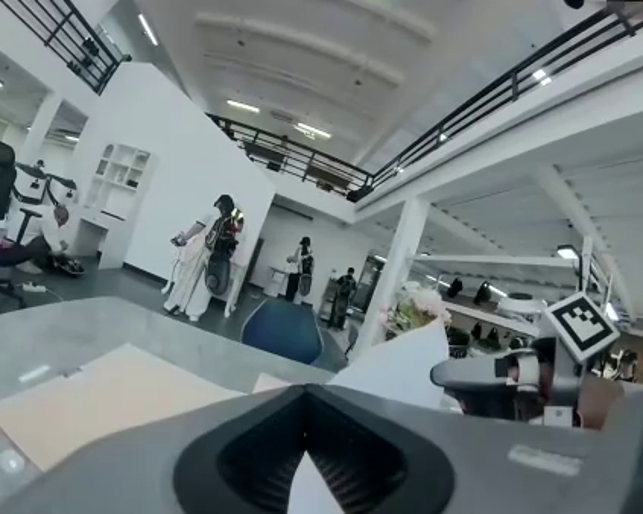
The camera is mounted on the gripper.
I'm wondering how far the point at (461, 385) is from the point at (327, 349). Give it in m. Answer in a sentence.

I get 3.55 m.

which one closer to camera, the point at (461, 385) or the point at (268, 254)? Tell me briefly.

Closer: the point at (461, 385)

Depth reading at the point at (104, 169) (m)? Answer in a sentence.

Its depth is about 2.66 m.

